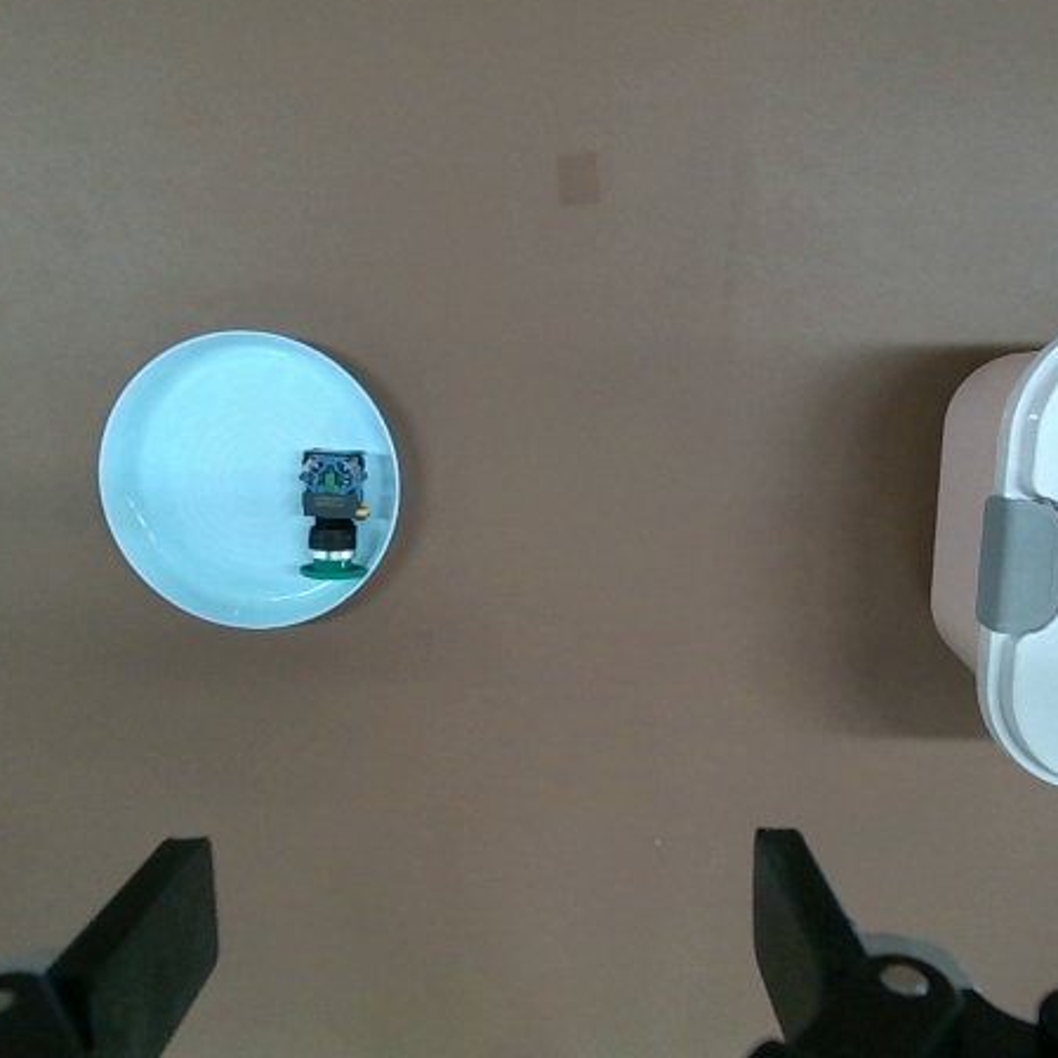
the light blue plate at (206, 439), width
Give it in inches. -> Looks like 7.2in.
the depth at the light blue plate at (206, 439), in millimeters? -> 568mm.
